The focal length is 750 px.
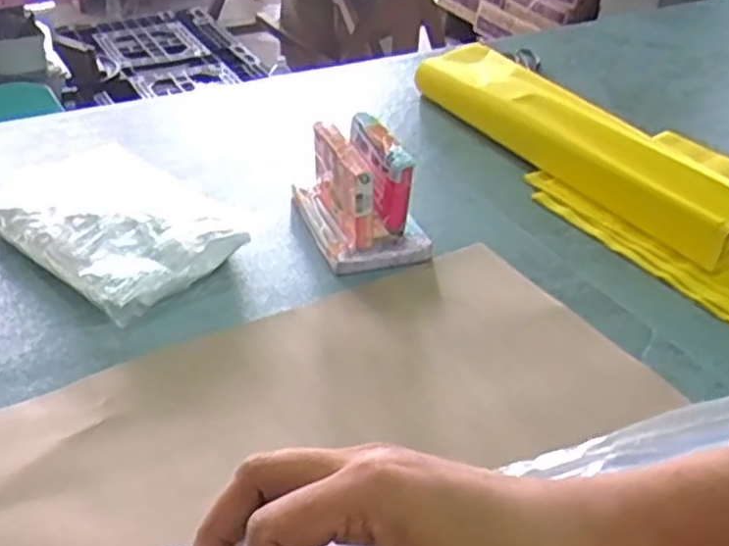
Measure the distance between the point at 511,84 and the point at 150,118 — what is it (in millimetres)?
548

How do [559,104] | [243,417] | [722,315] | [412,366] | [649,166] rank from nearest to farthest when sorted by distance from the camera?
[243,417], [412,366], [722,315], [649,166], [559,104]

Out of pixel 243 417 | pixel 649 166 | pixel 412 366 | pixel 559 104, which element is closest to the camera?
pixel 243 417

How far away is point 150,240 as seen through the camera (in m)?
0.798

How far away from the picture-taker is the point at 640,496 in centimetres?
24.4

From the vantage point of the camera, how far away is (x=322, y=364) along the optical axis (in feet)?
2.327

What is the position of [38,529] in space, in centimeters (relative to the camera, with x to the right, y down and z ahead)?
(-24.4, 19.3, 54.8)

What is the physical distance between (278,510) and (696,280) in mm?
748

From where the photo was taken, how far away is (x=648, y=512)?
242 millimetres

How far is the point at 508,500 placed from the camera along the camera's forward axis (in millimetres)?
236

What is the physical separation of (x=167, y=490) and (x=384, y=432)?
0.193 metres

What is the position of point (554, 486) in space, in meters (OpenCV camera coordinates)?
(0.060, 0.068, 0.243)

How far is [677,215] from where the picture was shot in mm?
894

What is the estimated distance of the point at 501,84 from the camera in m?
1.136

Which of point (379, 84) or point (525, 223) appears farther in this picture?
point (379, 84)

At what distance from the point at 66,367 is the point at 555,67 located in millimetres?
1145

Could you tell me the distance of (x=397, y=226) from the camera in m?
0.863

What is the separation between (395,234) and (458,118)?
0.423m

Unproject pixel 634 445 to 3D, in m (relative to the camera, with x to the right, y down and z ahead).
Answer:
(0.111, 0.071, 0.318)

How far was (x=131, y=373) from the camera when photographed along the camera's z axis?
0.678m

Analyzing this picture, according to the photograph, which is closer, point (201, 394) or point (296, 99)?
point (201, 394)

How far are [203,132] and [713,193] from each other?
0.717 metres

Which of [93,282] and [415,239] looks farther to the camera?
[415,239]
